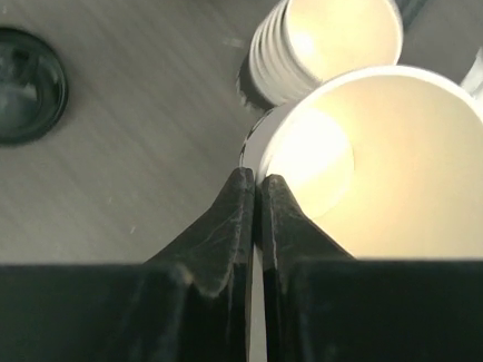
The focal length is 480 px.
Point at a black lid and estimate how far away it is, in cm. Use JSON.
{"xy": [0, 80], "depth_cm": 38.6}
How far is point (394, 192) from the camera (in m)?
0.190
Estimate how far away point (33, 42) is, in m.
0.396
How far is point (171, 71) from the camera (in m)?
0.487
